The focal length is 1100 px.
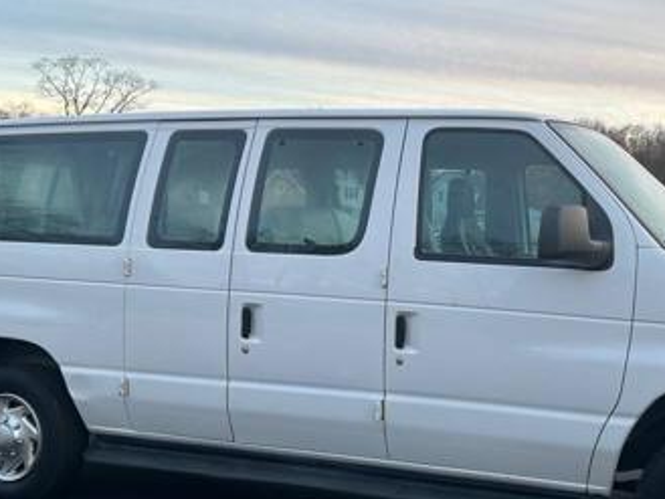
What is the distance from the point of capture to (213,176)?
5816 mm

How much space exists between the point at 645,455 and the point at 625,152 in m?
1.65

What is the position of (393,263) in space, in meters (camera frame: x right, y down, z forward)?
(0.29, 0.07, 5.20)

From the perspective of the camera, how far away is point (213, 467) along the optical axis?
5786 millimetres

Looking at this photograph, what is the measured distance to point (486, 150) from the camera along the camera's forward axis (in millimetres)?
5219

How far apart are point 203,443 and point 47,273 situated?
1.29m

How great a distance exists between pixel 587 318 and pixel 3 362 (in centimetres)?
347

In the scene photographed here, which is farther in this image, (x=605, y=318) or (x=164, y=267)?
(x=164, y=267)

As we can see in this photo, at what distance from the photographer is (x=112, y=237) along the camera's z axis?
19.7ft

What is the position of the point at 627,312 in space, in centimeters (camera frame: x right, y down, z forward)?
(129, 27, 475)

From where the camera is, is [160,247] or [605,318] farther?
[160,247]

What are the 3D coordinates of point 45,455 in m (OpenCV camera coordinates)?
(-1.58, 1.14, 6.23)

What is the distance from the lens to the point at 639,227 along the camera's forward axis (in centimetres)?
484

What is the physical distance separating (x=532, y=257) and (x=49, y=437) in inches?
116

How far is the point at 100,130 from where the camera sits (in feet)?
20.4

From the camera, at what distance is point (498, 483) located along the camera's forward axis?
5.11m

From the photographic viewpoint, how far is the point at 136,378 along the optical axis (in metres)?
5.91

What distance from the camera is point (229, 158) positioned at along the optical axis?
5.79 metres

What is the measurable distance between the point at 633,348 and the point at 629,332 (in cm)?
7

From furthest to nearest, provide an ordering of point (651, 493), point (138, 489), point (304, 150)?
point (138, 489), point (304, 150), point (651, 493)

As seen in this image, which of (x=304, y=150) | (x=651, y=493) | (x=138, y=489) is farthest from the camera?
(x=138, y=489)

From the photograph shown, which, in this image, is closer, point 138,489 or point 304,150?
point 304,150

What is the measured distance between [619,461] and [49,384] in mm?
3208
